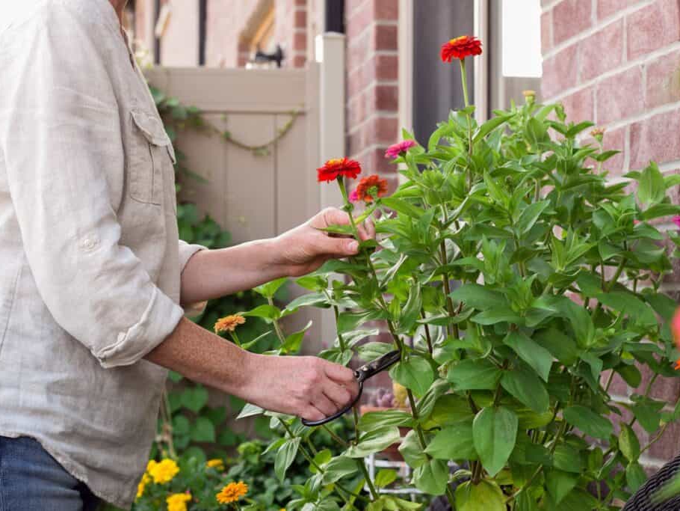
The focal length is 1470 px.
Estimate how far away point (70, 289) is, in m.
2.210
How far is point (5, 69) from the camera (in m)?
2.255
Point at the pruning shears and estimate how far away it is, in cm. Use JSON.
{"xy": [361, 380], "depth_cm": 242.6}
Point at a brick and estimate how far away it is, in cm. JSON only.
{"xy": [673, 135], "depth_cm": 270.5}
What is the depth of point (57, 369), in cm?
229.8
